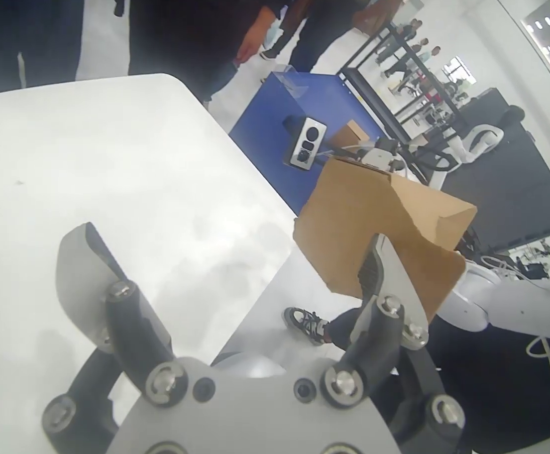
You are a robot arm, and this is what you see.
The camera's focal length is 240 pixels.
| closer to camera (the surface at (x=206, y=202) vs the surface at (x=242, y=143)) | The surface at (x=206, y=202) |
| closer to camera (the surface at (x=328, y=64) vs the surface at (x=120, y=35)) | The surface at (x=120, y=35) |
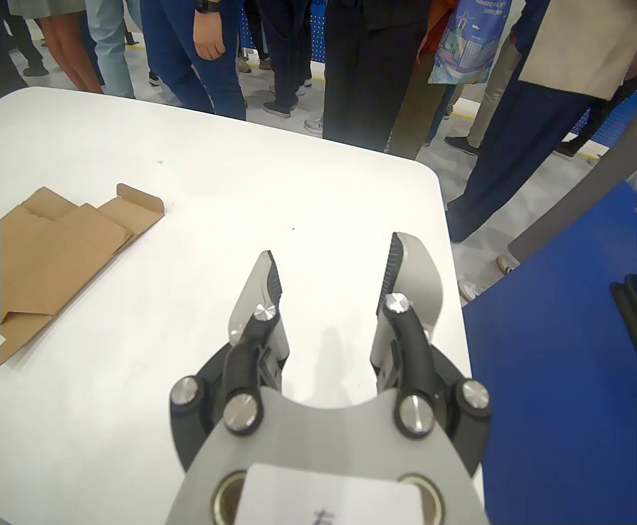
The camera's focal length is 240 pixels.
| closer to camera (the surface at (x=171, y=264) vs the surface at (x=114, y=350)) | The surface at (x=114, y=350) |
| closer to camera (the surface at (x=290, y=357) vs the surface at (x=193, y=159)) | The surface at (x=290, y=357) |
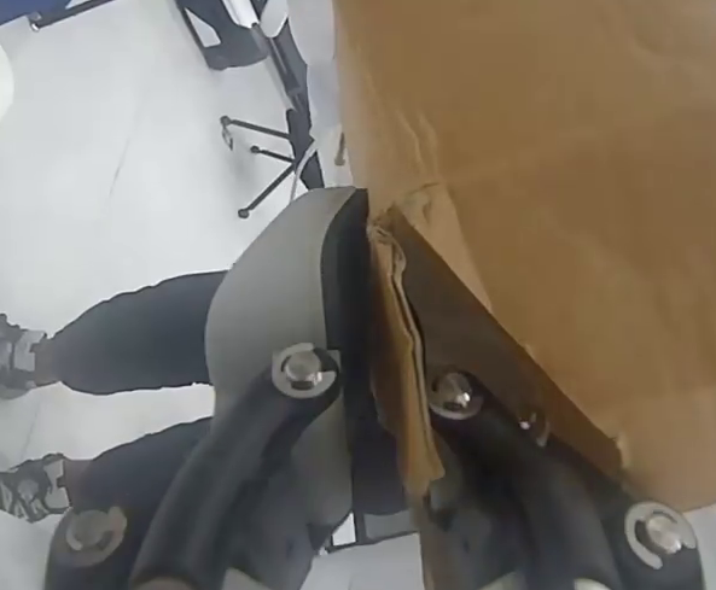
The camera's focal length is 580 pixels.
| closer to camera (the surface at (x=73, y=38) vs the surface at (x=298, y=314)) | The surface at (x=298, y=314) |
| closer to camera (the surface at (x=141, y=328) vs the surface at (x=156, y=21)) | The surface at (x=141, y=328) |
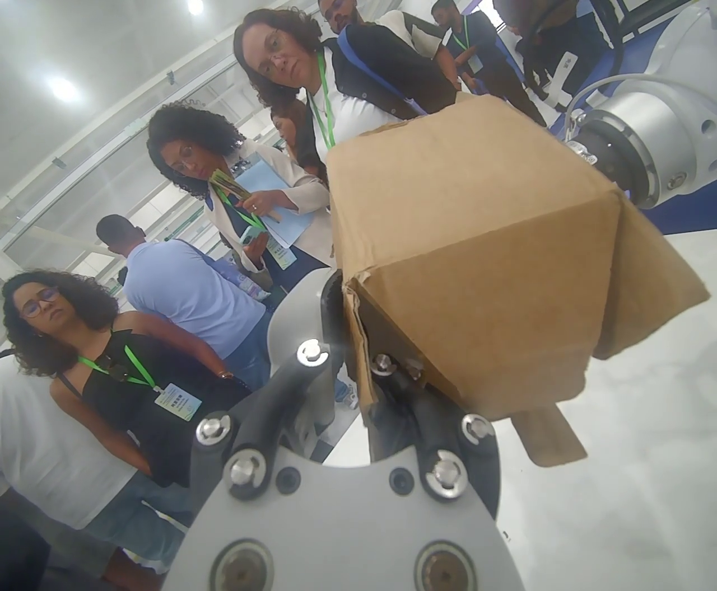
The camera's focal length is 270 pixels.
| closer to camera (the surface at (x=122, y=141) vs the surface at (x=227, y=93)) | The surface at (x=122, y=141) |
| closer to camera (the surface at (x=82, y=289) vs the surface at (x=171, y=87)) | The surface at (x=82, y=289) |
